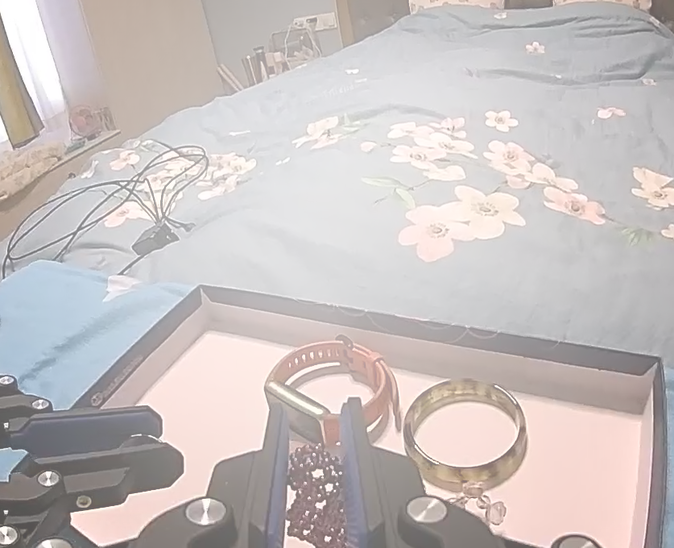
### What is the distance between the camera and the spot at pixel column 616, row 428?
The depth is 21.7 cm.

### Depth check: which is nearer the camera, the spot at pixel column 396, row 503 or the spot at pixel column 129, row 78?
Looks like the spot at pixel column 396, row 503.

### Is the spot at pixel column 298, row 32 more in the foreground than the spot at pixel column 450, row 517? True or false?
False

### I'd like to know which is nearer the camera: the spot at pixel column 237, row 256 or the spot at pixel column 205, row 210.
the spot at pixel column 237, row 256

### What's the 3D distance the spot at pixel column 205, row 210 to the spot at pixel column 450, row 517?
Just about 76.4 cm.

